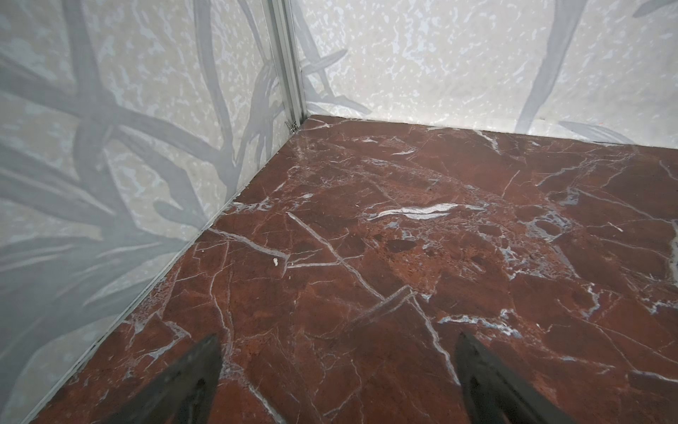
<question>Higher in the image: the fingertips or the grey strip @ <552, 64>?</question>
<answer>the grey strip @ <552, 64></answer>
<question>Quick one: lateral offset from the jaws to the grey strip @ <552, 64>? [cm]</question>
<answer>right: 29.1 cm</answer>
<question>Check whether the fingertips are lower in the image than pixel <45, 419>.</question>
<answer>no</answer>
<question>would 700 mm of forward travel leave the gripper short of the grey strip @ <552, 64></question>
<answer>no</answer>
